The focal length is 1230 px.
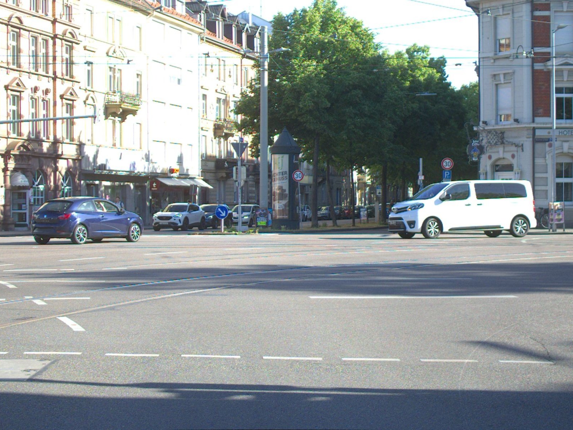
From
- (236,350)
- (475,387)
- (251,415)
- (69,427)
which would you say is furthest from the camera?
(236,350)

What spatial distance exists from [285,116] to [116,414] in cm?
6203

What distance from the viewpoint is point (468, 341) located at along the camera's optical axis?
1234 centimetres

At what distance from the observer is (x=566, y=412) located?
8700 millimetres

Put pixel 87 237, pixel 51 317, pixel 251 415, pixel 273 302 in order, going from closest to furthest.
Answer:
pixel 251 415 → pixel 51 317 → pixel 273 302 → pixel 87 237

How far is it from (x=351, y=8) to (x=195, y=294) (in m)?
55.4

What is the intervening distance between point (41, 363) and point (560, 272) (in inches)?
552

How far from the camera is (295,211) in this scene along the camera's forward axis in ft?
214

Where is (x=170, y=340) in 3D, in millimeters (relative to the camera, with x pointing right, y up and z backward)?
(-1148, -1225, -12090)

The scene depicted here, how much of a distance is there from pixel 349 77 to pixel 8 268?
47.0 metres

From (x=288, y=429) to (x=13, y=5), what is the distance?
62.5 meters

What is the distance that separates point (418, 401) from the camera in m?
8.94

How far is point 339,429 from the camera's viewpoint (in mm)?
7792

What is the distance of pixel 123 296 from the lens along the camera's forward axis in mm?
16710

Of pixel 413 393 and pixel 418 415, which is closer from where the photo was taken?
pixel 418 415

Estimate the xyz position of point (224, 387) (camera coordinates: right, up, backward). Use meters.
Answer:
(-0.47, -1.30, -9.32)

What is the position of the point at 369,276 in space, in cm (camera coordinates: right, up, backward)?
(141, -105, -2095)

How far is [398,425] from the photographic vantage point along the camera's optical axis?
26.2 ft

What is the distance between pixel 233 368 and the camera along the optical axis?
10222 millimetres

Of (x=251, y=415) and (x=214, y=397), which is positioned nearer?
(x=251, y=415)

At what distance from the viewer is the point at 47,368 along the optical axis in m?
9.95

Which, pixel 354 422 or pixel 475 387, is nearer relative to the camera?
pixel 354 422

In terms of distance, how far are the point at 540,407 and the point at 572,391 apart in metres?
0.90
